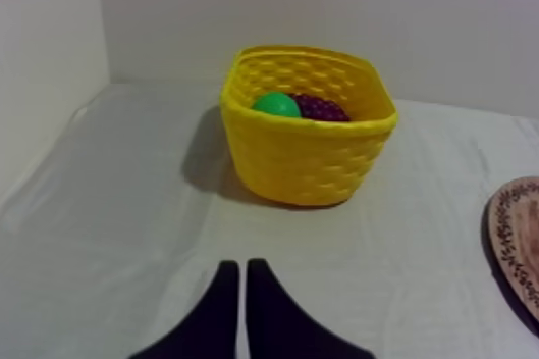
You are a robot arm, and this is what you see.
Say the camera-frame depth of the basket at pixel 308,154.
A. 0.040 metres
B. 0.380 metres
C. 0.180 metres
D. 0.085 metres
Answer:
B
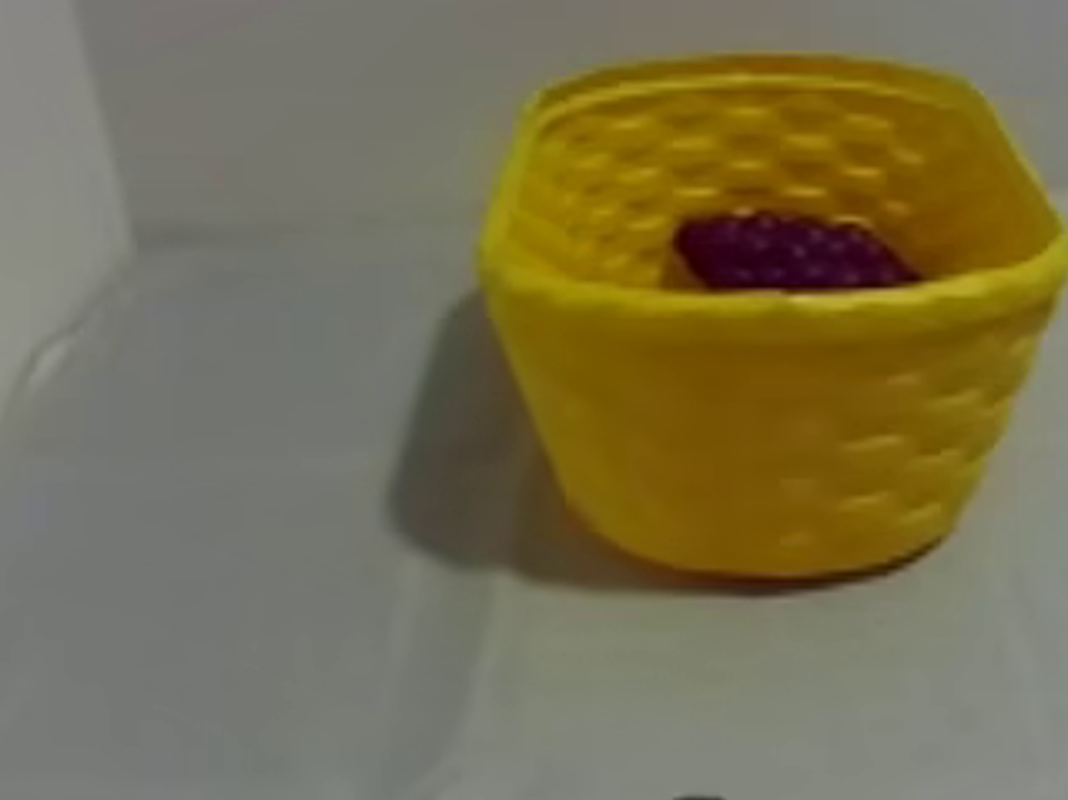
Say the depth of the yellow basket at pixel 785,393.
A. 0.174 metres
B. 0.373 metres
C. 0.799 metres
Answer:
B
